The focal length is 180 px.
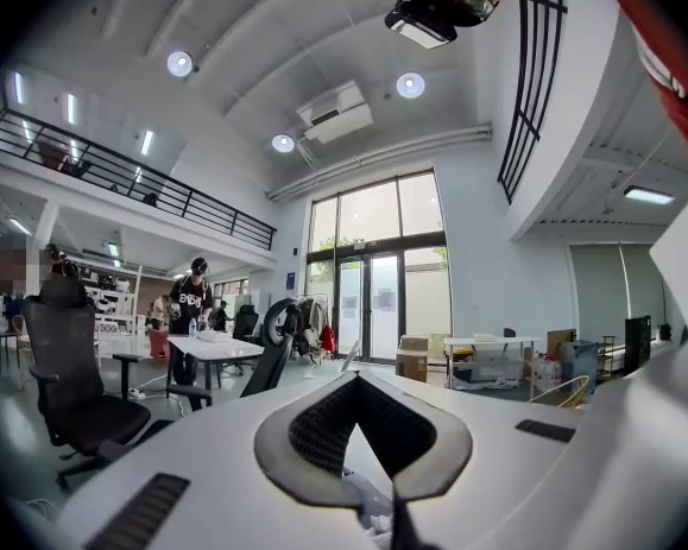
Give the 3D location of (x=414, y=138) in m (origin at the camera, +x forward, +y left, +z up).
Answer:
(3.751, -1.721, 3.490)

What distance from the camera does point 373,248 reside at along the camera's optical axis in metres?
4.267

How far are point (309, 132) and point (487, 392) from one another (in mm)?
6279

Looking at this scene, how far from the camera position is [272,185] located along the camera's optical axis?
5.496 meters

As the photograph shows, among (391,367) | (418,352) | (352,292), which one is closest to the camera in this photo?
(418,352)

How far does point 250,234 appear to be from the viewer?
16.188 ft

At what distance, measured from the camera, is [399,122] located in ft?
12.876

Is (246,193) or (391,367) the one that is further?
(246,193)

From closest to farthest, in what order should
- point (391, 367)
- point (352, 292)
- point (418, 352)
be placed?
1. point (418, 352)
2. point (391, 367)
3. point (352, 292)

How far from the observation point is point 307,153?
14.743 ft

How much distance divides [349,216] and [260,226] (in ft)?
9.054

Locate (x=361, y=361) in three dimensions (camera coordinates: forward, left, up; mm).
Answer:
(3980, -410, -2065)

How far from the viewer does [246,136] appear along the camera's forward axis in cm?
438.3

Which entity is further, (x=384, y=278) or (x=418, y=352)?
(x=384, y=278)

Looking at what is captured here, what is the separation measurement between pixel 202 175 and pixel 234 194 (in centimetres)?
102.4

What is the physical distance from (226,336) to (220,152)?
17.089ft

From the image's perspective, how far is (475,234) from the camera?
9.849 ft

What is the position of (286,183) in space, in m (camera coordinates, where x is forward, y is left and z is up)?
(5.616, 1.937, 3.090)

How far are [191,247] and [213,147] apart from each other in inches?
112.36

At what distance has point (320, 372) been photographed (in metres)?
3.352

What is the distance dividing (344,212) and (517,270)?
171.36 inches

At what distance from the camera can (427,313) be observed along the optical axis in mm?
3530
